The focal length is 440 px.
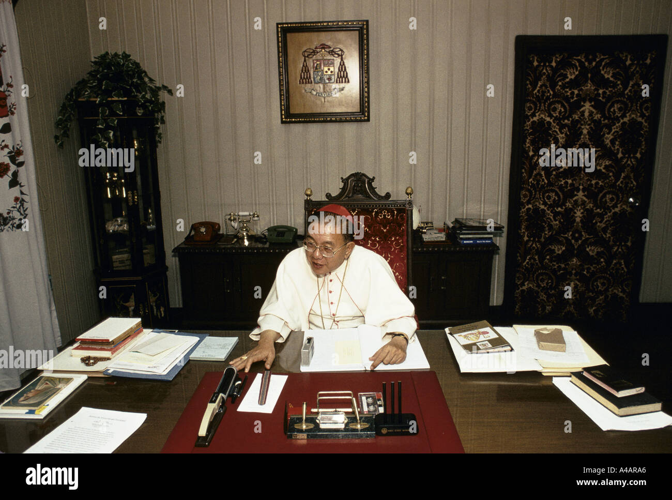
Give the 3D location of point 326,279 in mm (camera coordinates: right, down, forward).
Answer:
(-47, 154, 2291)

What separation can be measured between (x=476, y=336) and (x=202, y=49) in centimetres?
339

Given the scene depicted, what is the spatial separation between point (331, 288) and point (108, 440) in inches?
50.7

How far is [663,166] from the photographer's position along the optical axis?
390 centimetres

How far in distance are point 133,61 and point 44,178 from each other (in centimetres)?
109

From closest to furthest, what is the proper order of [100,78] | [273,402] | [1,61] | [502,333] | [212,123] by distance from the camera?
[273,402], [502,333], [1,61], [100,78], [212,123]

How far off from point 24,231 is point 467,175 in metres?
3.38

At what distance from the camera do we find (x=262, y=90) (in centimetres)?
382

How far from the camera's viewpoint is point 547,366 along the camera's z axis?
1.51 m

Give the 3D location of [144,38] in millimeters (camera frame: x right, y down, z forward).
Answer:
(-1643, -1823, 3779)

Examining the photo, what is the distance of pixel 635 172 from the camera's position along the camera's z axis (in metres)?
3.85

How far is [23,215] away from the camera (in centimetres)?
270

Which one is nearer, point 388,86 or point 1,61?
point 1,61

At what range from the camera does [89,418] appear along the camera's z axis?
4.24 feet

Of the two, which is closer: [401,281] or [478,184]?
[401,281]

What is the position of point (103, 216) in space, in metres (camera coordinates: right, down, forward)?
(-1.81, -0.26, 3.43)

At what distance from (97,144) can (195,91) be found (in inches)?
39.0

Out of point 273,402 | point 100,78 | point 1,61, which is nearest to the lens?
point 273,402

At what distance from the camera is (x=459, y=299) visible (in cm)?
367

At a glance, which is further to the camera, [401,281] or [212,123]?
[212,123]

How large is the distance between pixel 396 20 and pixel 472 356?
3.11 metres

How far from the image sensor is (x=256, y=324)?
12.2 feet

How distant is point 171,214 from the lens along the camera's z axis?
13.3 feet
